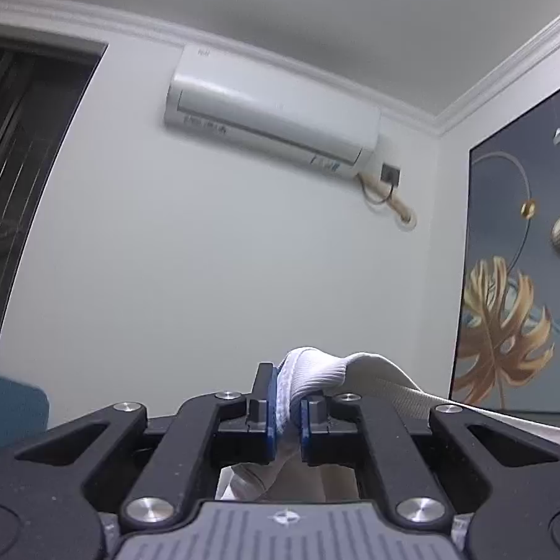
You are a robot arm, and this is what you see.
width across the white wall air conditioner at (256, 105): 34 centimeters.
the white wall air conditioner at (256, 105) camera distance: 166 centimeters.
